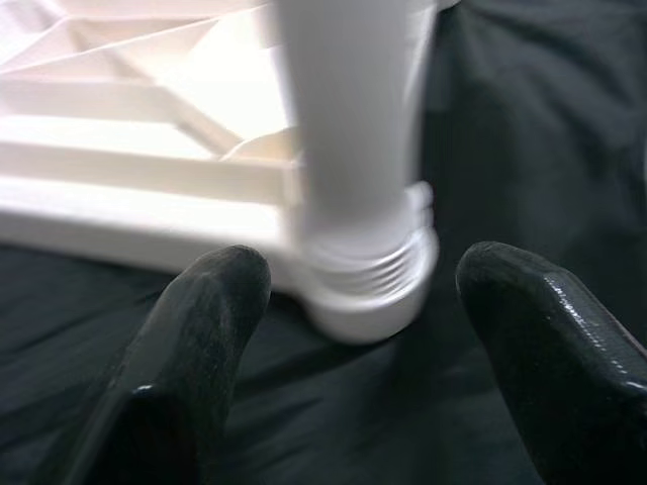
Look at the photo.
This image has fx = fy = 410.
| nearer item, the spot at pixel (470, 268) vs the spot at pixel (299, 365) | The spot at pixel (470, 268) |
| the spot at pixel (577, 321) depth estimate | 62 millimeters |
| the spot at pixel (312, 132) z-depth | 101 millimeters |
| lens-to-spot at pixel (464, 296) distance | 96 millimeters |
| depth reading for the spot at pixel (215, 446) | 68 millimeters |
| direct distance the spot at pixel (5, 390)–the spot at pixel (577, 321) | 167 millimeters |
